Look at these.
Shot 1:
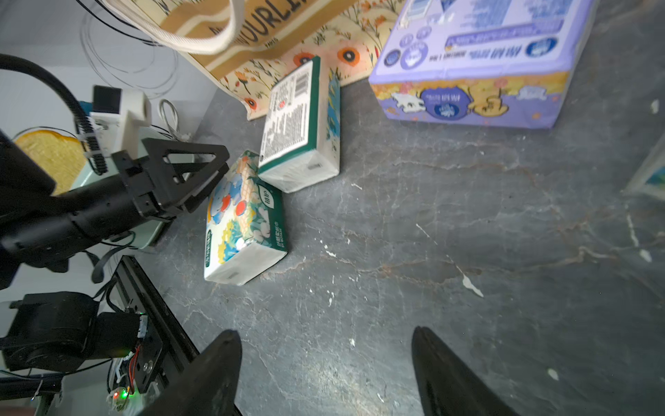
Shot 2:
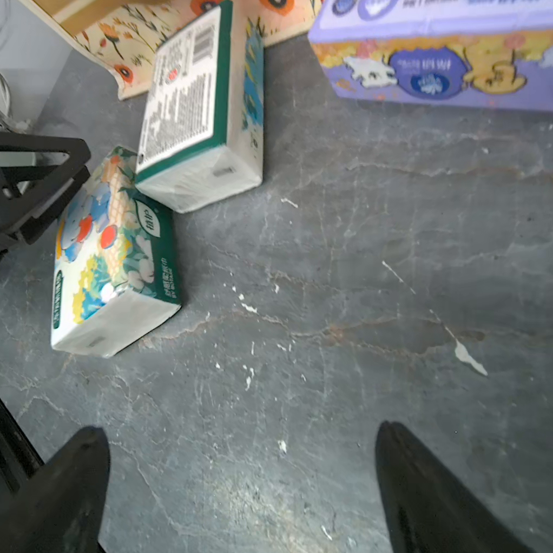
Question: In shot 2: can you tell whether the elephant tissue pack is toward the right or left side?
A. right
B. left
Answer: A. right

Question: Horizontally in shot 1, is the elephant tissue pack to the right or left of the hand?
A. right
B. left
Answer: A. right

